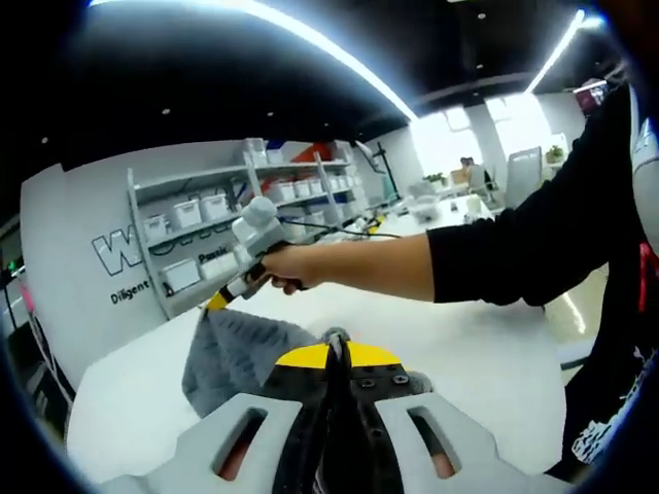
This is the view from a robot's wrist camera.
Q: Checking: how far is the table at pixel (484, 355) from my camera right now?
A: I'd say 7.6 in.
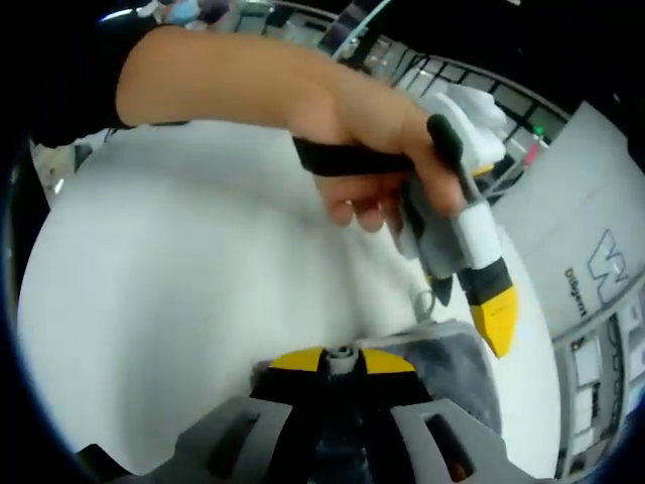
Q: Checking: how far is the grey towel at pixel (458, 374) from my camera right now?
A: I'd say 5.0 in.
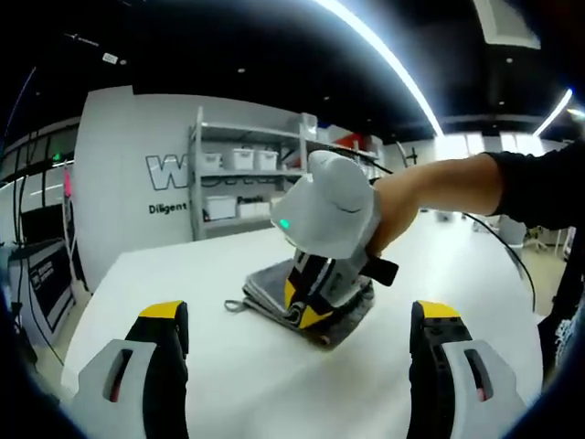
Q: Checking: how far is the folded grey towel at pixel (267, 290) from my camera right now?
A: I'd say 11.2 in.
